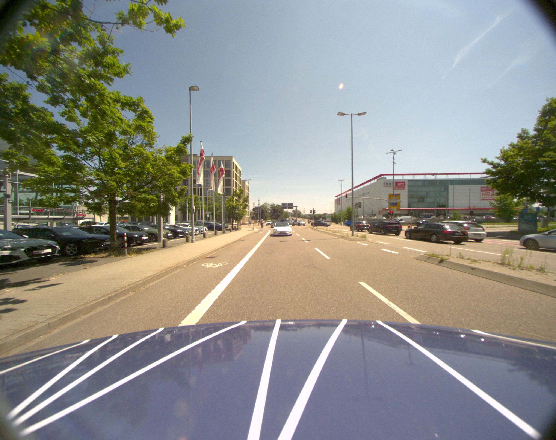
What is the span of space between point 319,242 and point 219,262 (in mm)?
8201

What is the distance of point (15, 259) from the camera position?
6435 mm

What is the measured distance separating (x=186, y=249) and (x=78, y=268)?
4476mm

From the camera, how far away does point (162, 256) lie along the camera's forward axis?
878 cm

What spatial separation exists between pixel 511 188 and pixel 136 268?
119 feet

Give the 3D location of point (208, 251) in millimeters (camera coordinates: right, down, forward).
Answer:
(-3780, 1572, 10441)

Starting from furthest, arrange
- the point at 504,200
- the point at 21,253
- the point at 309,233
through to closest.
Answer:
the point at 504,200, the point at 309,233, the point at 21,253

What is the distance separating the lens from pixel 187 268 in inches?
284

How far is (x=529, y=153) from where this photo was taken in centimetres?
2079

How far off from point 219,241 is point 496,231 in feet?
117

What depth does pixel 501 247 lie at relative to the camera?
12.5 m

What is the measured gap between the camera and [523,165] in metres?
20.4

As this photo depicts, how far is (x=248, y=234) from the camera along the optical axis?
22650mm

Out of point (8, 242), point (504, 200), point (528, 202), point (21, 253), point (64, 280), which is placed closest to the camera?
point (64, 280)

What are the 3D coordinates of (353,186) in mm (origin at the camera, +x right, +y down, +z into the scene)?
(6002, -2876, 15828)

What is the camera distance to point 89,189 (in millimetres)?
8183

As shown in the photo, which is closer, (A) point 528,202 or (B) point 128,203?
(B) point 128,203

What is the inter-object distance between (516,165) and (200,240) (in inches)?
1363

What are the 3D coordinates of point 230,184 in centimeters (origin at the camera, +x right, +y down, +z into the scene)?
(-1891, -1476, 7556)

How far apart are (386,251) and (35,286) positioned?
40.5 ft

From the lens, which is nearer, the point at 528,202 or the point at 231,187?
the point at 528,202

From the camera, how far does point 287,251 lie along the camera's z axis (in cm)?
1066

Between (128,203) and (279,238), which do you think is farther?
(279,238)
